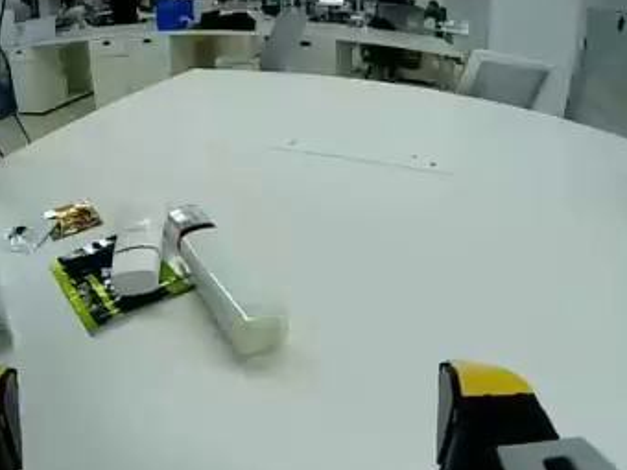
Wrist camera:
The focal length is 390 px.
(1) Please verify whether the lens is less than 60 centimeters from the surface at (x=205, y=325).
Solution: Yes
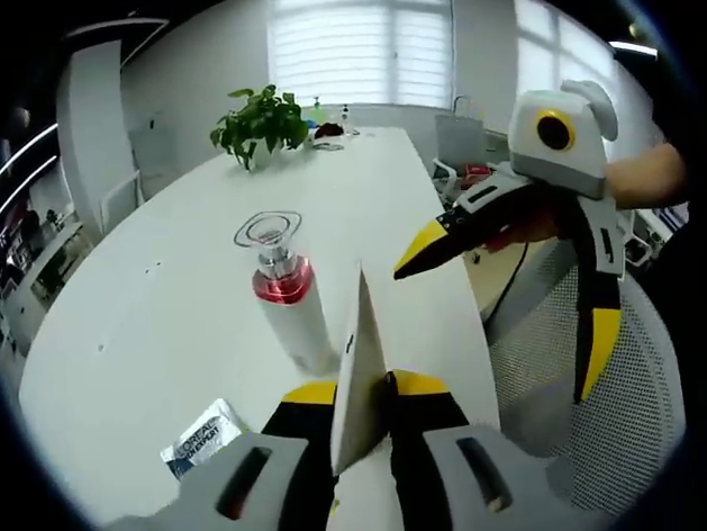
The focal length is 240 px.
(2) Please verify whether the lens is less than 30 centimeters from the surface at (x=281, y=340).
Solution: Yes
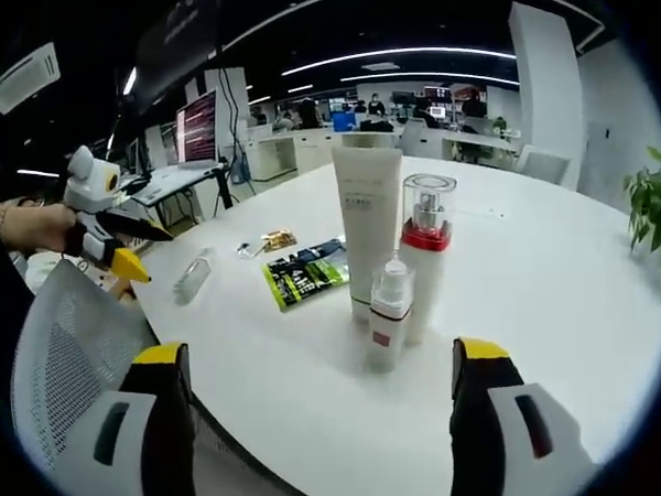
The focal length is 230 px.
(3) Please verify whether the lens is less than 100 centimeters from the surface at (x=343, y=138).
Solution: No
